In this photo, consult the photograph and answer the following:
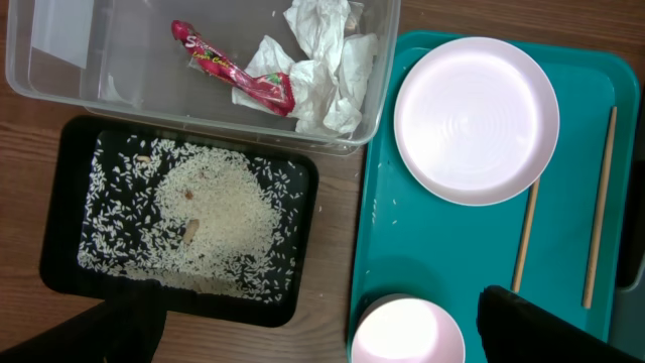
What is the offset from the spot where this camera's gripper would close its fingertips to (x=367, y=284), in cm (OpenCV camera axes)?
(5.2, 8.6, 28.9)

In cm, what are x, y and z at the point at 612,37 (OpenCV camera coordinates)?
(34.5, -17.3, 38.8)

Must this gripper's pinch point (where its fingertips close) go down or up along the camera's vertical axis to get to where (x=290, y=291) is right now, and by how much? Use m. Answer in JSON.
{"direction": "down", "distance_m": 0.093}

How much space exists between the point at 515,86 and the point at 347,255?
0.920 feet

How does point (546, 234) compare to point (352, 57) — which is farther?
point (546, 234)

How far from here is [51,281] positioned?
0.37m

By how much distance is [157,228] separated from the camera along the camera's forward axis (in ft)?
1.23

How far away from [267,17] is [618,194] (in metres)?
0.46

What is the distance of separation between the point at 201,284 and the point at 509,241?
36.6 cm

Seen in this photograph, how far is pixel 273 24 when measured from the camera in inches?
14.66

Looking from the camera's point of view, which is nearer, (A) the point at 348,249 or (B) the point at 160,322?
(B) the point at 160,322

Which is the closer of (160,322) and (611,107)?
(160,322)

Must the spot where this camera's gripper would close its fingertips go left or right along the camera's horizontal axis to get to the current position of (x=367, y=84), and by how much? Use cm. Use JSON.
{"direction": "right", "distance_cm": 4.5}

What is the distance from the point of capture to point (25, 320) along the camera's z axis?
0.37 meters

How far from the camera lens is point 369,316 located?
344 millimetres

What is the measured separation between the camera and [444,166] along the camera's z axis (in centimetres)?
38.2

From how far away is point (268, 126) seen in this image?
37.3 cm

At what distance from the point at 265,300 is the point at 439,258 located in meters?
0.21

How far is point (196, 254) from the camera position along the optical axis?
376 millimetres

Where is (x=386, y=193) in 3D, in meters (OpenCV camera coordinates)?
(0.073, 0.012, 0.383)

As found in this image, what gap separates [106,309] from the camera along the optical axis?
7.2 cm

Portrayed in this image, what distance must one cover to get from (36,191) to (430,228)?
0.46 metres

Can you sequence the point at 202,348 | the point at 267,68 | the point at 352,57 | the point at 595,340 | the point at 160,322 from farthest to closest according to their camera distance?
the point at 202,348 → the point at 267,68 → the point at 352,57 → the point at 160,322 → the point at 595,340

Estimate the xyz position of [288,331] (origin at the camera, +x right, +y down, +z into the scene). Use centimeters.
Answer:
(-4.1, 17.5, 38.5)

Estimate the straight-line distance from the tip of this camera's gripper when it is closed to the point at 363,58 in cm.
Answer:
28.7

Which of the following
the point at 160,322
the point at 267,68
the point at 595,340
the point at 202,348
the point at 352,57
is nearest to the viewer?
the point at 595,340

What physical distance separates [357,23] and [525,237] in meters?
0.31
